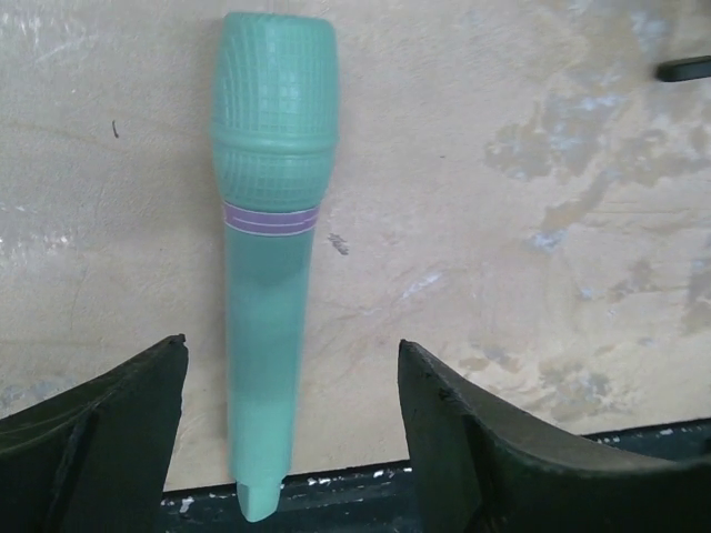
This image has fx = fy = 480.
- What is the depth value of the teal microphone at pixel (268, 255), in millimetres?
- It's about 173 mm away.
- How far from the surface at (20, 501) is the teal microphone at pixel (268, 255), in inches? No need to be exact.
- It comes to 5 in.
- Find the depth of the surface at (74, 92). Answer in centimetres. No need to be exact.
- About 16 cm from the camera.
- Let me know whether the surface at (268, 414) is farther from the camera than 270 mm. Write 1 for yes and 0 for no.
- 0
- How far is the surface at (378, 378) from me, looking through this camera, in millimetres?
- Close to 256 mm.
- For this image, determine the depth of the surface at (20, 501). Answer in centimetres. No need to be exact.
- The depth is 6 cm.
